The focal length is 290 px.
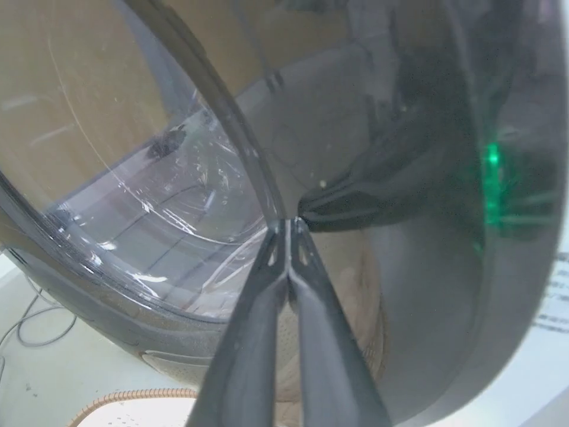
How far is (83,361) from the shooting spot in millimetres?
611

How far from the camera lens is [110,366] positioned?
60.5cm

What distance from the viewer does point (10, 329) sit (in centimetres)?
69.2

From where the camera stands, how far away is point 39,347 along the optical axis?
64.7cm

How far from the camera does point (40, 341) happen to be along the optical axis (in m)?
0.659

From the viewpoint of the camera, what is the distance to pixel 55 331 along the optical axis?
2.222 ft
